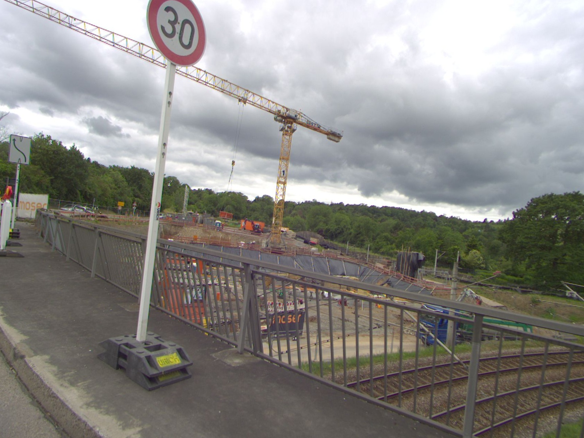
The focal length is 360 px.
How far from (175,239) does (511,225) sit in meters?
87.0

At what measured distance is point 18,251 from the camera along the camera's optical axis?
8003 millimetres

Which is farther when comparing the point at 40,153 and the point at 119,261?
the point at 40,153

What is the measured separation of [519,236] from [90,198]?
8458 cm

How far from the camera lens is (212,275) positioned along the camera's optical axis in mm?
50586

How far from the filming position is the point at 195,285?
25432 mm

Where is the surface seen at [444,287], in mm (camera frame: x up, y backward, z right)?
(-10607, -58501, 24381)

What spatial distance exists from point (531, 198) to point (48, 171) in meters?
95.2

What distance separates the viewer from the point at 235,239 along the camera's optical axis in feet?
243

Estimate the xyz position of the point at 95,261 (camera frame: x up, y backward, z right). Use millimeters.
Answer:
(-856, -7455, -4177)

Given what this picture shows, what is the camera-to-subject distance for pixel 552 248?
70302mm

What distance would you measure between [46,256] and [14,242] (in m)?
2.45

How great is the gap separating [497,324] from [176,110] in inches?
1422

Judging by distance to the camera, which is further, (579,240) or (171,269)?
(579,240)

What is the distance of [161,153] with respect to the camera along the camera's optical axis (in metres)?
3.15

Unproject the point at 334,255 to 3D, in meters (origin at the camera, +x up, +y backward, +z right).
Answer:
(-7.72, -79.29, 9.24)

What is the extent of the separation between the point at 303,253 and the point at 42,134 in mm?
51867

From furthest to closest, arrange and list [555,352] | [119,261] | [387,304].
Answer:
[387,304] > [555,352] > [119,261]

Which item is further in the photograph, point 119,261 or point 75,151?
point 75,151

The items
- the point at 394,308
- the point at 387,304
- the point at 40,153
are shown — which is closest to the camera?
the point at 394,308

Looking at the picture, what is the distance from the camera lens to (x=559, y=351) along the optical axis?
89.9 feet

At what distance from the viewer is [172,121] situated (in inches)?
124

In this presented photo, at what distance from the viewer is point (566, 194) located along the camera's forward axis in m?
72.5
